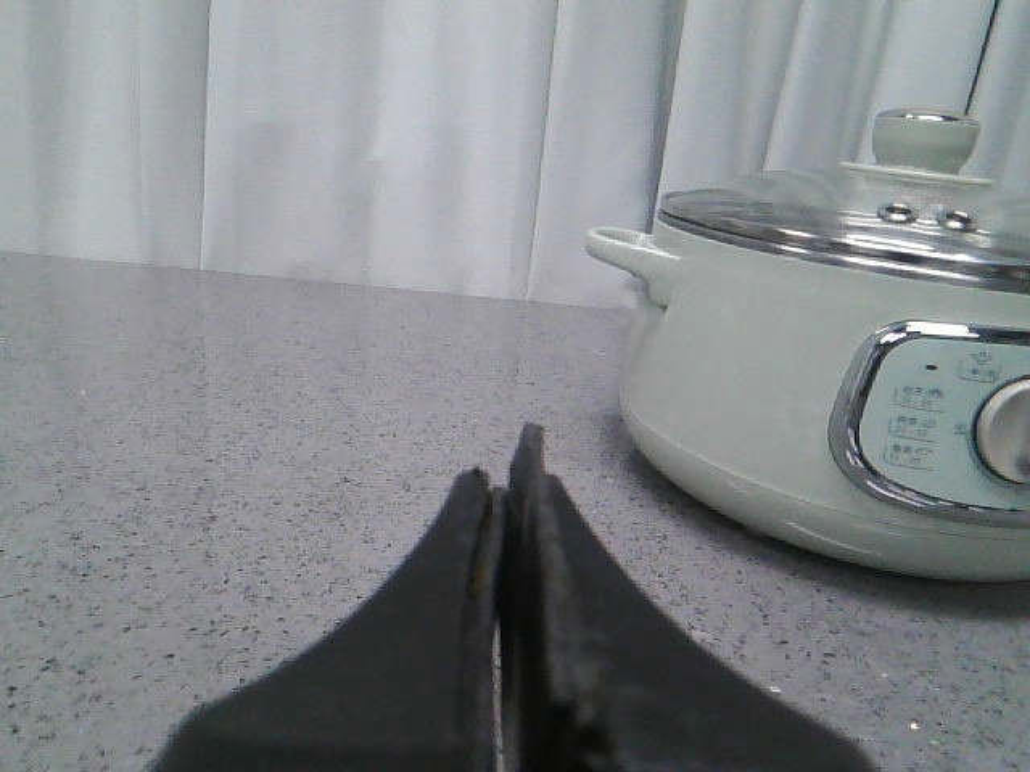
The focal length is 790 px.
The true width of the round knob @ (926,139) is 3 centimeters.
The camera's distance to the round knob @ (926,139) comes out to 37 centimeters.
